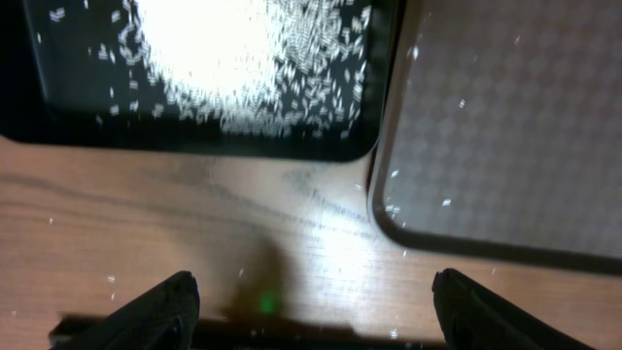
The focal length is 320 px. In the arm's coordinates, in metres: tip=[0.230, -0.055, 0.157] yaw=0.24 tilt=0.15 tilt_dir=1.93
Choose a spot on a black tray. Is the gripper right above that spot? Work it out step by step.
Black tray: at (40, 122)
Spot straight below the gripper: (315, 169)
Gap right in the picture ≈ -0.216 m
Gap up in the picture ≈ 0.025 m
Picture right, in the arm's axes = (cos(yaw), sin(yaw)) = (cos(0.24), sin(0.24)) = (0.971, 0.238)
Picture up, in the arm's axes = (-sin(yaw), cos(yaw)) = (-0.238, 0.971)
Move = gap right · picture right + gap up · picture up = -0.216 · (0.971, 0.238) + 0.025 · (-0.238, 0.971) = (-0.216, -0.027) m
Target = tip + move = (0.230, -0.055) + (-0.216, -0.027) = (0.014, -0.082) m
Distance to move = √((-0.216)² + (-0.027)²) = 0.218 m
Lined up (within 0.02 m)? 0.218 ≥ 0.02, so no
